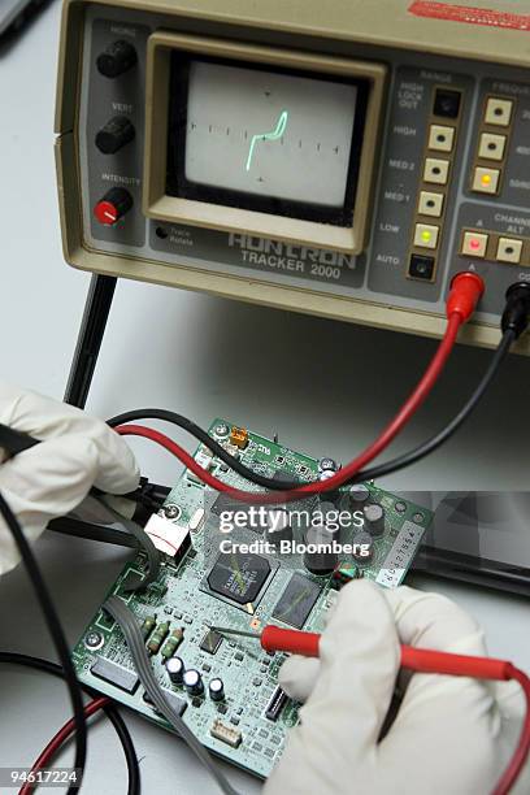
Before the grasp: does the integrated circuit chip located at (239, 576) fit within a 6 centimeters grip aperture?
yes
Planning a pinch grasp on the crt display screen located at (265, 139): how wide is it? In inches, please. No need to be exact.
4
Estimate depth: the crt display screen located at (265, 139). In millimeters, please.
727
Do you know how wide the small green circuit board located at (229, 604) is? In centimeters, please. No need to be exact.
12
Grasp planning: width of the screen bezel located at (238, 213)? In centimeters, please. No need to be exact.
12
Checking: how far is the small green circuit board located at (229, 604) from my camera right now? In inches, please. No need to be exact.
30
